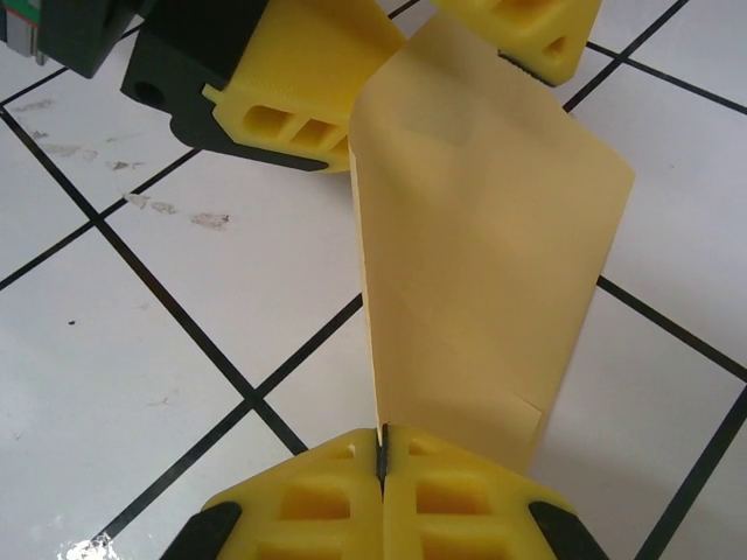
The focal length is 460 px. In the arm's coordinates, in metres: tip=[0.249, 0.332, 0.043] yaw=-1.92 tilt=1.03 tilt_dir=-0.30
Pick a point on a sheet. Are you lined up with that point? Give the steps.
Sheet: at (490, 232)
Where the gripper would land if lowered straight down: (392, 482)
Offset right in the image ≈ 0.035 m
Offset up in the image ≈ 0.073 m
Image right, in the arm's axes = (cos(yaw), sin(yaw)) = (cos(-1.92), sin(-1.92)) = (-0.342, -0.940)
Image up, in the arm's axes = (-sin(yaw), cos(yaw)) = (0.940, -0.342)
Move = offset right × image right + offset up × image up = 0.035 × (-0.342, -0.940) + 0.073 × (0.940, -0.342) = (0.057, -0.058) m
New position = tip + move = (0.249, 0.332) + (0.057, -0.058) = (0.306, 0.274) m
Distance to move = √(0.057² + (-0.058)²) = 0.081 m
Lined up (within 0.02 m)? 0.081 ≥ 0.02, so no
